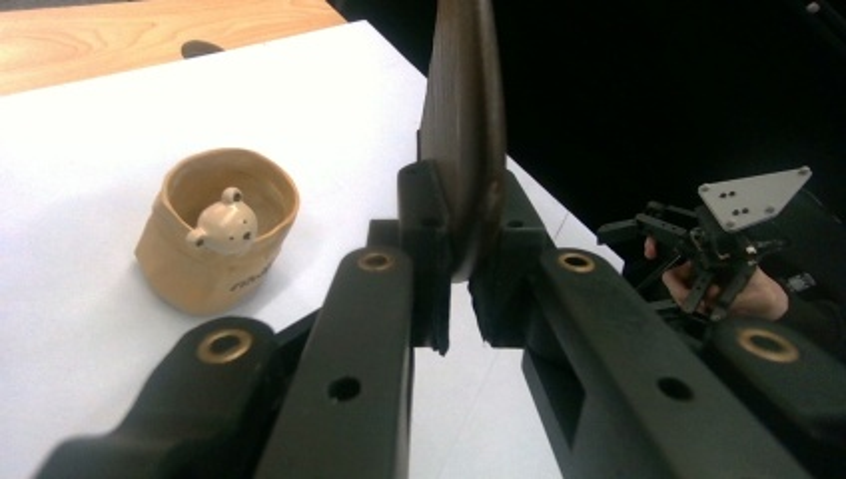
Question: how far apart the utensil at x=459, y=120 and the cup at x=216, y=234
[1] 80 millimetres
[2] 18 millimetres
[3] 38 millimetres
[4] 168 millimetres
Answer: [4]

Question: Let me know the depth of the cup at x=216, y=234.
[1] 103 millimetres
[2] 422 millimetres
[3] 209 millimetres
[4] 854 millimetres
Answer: [3]

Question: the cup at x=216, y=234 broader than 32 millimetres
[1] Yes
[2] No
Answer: [1]

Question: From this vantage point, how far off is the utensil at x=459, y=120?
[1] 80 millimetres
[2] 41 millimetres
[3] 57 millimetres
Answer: [1]

